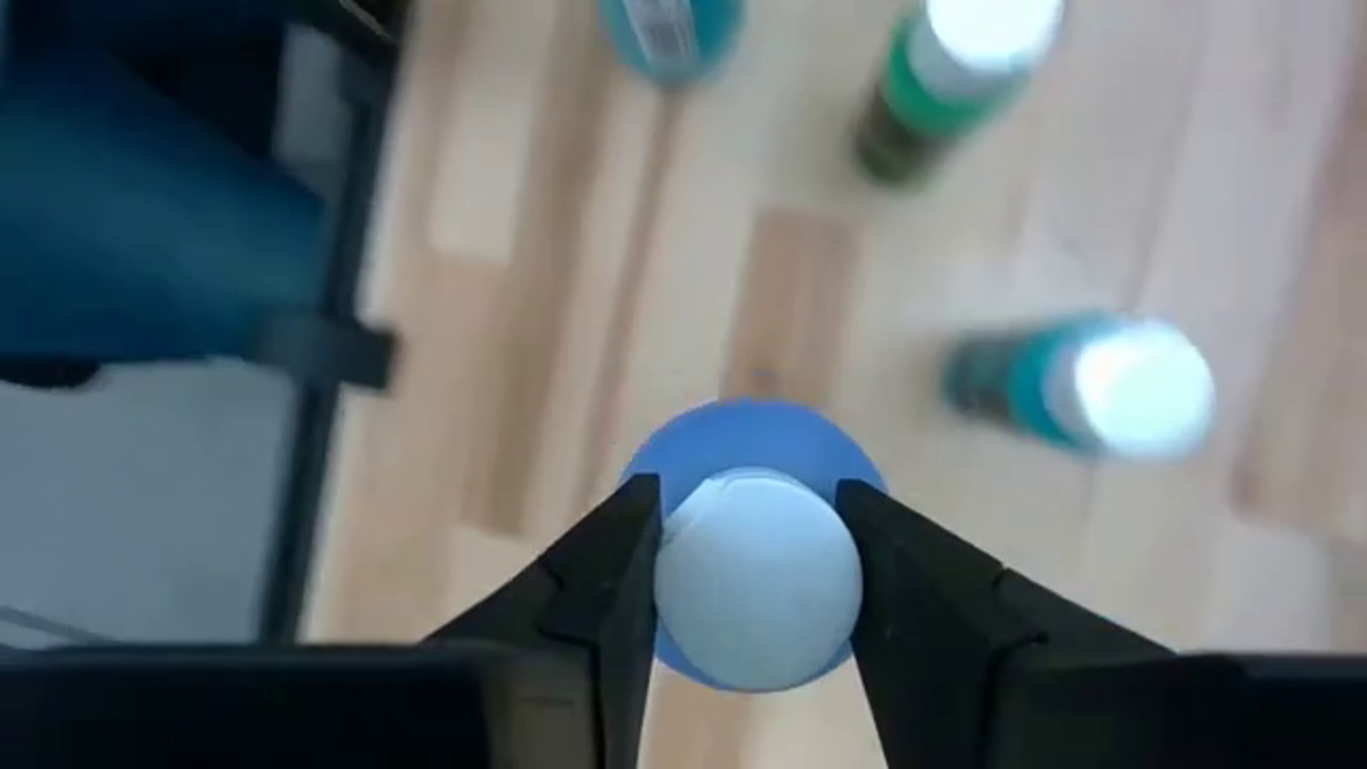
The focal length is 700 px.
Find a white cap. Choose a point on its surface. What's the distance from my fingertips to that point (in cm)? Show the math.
Where the fingertips would meet: pixel (751, 506), depth: about 10.9 cm
White cap: pixel (1133, 383), depth: about 14.4 cm
Ahead = object depth - fingertip depth = 14.4 - 10.9 = 3.5 cm
Right of the fingertips: about 8.3 cm
Down from the fingertips: about -1.9 cm
Straight-line distance = sqrt(ahead^2 + right^2 + down^2) = sqrt(3.5^2 + 8.3^2 + (-1.9)^2) = 9.2 cm
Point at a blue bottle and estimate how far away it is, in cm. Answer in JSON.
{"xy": [671, 33], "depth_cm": 21.4}
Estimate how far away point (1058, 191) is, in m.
0.238
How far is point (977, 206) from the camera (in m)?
0.242
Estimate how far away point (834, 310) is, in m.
0.249
